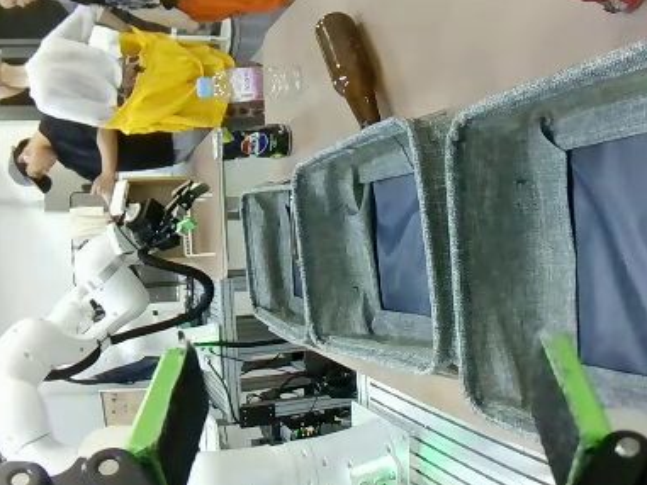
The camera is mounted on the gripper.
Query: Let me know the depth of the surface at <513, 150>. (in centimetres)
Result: 44.5 cm
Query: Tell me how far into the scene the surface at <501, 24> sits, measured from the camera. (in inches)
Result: 19.5 in
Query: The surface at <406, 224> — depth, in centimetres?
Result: 67.3 cm
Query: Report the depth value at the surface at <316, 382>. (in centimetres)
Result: 272.7 cm
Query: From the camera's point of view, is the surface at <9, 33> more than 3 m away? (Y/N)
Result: Y
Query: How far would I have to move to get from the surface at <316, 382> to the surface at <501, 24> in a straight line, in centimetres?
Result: 238.5 cm
